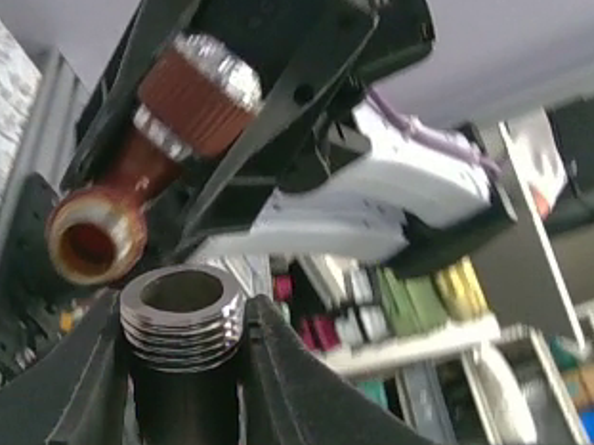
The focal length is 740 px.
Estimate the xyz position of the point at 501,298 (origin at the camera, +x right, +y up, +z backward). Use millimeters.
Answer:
(314, -119, -1209)

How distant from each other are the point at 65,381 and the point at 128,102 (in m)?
0.171

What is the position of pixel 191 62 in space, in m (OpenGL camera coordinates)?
(-0.034, 0.051, -0.235)

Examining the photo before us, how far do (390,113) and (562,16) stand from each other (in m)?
0.423

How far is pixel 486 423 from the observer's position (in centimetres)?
448.6

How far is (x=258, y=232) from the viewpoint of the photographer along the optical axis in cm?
53.9

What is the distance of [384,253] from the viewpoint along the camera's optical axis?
0.638m

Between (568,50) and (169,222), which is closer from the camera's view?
(169,222)

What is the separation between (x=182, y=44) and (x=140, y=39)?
3.1 centimetres

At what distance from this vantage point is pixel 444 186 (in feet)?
1.833

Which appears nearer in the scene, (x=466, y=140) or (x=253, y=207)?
(x=253, y=207)

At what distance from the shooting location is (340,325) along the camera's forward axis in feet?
12.413

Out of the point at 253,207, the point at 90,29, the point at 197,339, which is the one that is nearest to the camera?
the point at 197,339

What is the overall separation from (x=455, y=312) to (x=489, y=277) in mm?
2436

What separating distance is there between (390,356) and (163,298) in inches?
173.19

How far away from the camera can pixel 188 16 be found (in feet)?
0.918

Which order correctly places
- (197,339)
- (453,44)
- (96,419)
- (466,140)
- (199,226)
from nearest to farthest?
(96,419) < (197,339) < (199,226) < (466,140) < (453,44)

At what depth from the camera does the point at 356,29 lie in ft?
0.926

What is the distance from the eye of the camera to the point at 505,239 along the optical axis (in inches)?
44.43

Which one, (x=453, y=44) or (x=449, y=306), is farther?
(x=449, y=306)

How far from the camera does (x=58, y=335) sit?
21.73 inches

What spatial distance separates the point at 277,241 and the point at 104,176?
0.328m

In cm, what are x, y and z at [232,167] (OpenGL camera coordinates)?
(-2.3, 1.9, -25.6)
